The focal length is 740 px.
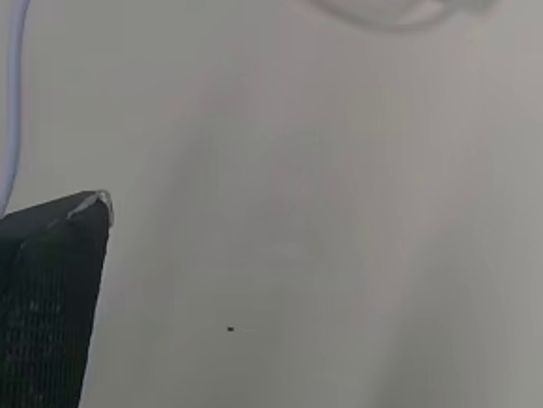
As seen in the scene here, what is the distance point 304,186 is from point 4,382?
0.153 meters

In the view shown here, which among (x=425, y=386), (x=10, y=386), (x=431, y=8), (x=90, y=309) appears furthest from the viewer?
(x=431, y=8)

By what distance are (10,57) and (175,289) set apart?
0.100 m

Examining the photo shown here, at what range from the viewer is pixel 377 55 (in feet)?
0.776

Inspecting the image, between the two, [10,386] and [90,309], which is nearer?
[10,386]

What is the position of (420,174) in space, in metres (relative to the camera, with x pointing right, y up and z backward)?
(0.044, 0.009, -0.218)

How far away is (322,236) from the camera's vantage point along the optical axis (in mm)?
212

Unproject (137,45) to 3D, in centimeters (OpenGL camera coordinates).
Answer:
(-4.4, 5.2, -24.3)

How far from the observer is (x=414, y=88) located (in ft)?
0.756

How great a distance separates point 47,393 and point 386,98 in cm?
16.9

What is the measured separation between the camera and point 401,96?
0.754 feet

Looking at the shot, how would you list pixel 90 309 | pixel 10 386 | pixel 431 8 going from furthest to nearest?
pixel 431 8 > pixel 90 309 > pixel 10 386

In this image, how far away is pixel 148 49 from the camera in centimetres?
24.2

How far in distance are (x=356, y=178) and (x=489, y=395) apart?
71 mm

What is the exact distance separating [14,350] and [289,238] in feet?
0.467

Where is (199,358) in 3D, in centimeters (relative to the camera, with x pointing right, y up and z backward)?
(-1.9, -4.0, -19.7)

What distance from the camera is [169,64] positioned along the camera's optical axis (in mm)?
239

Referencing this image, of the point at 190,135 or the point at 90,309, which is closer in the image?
the point at 90,309

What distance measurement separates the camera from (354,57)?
0.237 metres

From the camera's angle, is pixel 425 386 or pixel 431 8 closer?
pixel 425 386

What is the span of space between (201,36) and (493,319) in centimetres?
12.8

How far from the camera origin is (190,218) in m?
0.216

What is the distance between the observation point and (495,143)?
22.1cm
